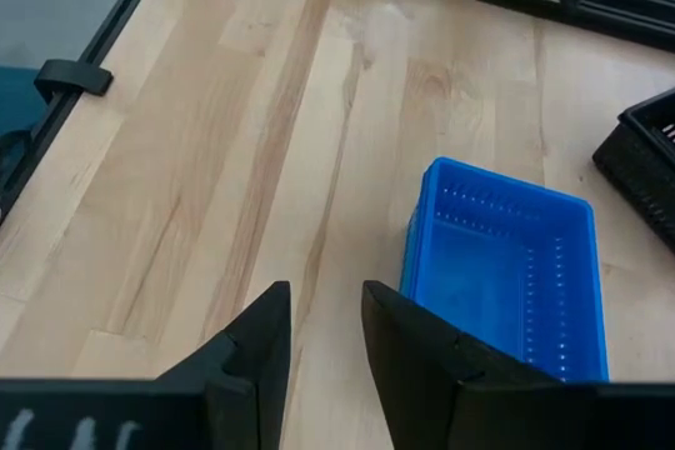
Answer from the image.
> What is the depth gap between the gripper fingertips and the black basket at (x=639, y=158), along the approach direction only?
23.9 centimeters
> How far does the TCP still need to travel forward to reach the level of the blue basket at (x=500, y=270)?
18.7 centimeters
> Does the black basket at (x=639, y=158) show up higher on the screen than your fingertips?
yes
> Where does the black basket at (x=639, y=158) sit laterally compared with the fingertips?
28.4 centimeters to the right
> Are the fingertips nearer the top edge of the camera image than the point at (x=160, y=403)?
yes
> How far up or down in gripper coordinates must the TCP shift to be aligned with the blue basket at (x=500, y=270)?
8.7 centimeters down
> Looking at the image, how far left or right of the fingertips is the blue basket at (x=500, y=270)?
15.6 centimeters to the right
